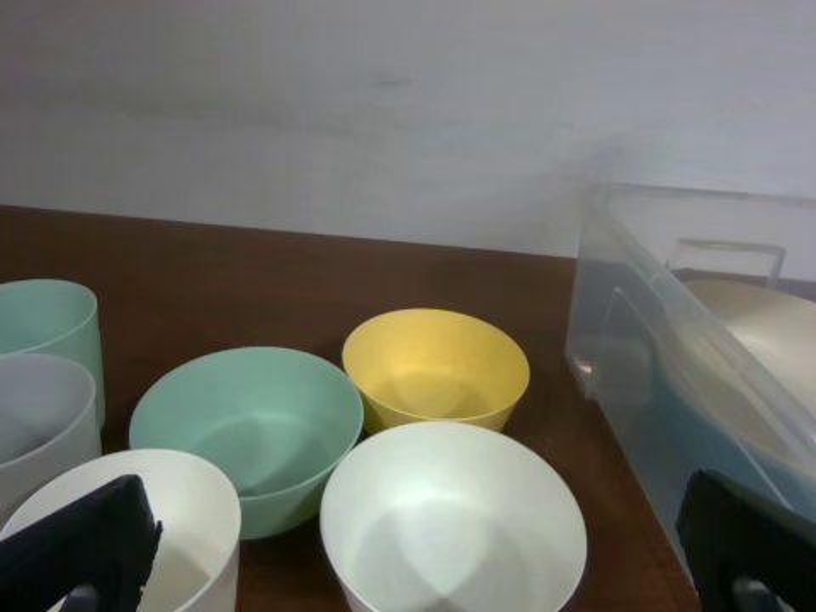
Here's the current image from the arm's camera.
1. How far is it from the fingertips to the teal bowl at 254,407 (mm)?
The distance separating the teal bowl at 254,407 from the fingertips is 275 millimeters.
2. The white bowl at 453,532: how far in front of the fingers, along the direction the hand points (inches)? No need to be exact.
To be level with the white bowl at 453,532, the gripper must still advance 5 inches.
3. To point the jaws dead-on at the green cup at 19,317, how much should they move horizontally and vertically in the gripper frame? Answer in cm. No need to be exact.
Aligning the claw with the green cup at 19,317 in the gripper's frame takes 23 centimeters left and 7 centimeters down.
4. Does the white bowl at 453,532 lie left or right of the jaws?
Aligning the TCP with the white bowl at 453,532 requires a shift to the right.
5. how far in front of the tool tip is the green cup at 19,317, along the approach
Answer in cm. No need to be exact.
Counting only the direction the gripper points, the green cup at 19,317 is ahead of the jaw tips by 20 centimeters.
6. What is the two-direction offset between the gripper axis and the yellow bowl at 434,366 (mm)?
The in-plane displacement from the gripper axis to the yellow bowl at 434,366 amounts to 8 millimeters right and 147 millimeters down.
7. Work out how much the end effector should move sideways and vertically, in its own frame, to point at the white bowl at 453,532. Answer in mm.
To line the gripper up with the white bowl at 453,532 in its own frame, it should move 16 millimeters right and 159 millimeters down.
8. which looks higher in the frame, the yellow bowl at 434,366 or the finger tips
In the frame, the yellow bowl at 434,366 appears higher than the finger tips.
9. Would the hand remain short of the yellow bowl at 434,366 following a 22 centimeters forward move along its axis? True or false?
true
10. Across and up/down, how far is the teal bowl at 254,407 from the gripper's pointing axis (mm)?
To line the gripper up with the teal bowl at 254,407 in its own frame, it should move 106 millimeters left and 137 millimeters down.
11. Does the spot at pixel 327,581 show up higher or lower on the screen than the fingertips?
In the image, the spot at pixel 327,581 appears lower than the fingertips.
